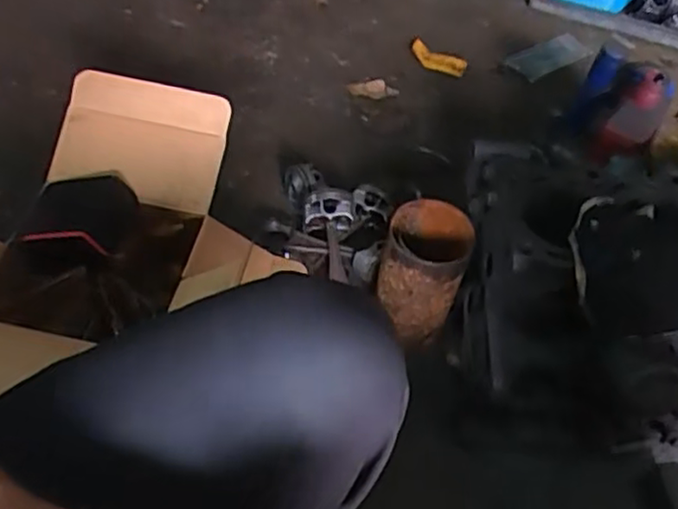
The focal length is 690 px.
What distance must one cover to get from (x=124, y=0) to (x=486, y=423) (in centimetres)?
109.5

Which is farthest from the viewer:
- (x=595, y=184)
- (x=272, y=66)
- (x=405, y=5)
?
(x=405, y=5)

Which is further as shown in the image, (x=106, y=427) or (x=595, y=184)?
(x=595, y=184)

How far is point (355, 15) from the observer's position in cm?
137.6

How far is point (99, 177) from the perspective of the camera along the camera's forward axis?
2.645 ft

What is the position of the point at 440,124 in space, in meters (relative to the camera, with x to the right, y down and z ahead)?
(0.170, -0.218, 1.148)

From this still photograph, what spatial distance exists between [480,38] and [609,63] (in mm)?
442

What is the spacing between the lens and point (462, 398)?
0.839 meters

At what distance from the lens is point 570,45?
1353 mm

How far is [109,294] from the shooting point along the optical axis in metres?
0.759

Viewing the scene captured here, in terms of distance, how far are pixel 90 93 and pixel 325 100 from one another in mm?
460

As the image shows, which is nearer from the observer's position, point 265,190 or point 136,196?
point 136,196

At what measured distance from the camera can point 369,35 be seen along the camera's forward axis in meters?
1.331

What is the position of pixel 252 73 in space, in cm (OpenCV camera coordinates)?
(-15.5, -32.4, 122.6)

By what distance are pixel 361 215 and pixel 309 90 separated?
0.330 metres

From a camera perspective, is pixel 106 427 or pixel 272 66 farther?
pixel 272 66

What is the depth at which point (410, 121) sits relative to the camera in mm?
1158

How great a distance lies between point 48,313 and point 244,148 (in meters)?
0.421

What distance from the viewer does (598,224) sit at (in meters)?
0.672

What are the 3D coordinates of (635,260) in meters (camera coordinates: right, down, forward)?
(0.285, 0.005, 0.660)

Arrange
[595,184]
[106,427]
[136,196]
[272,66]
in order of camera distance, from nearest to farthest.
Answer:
[106,427] → [595,184] → [136,196] → [272,66]

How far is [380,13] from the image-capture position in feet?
4.530

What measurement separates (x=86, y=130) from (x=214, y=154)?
0.161 m
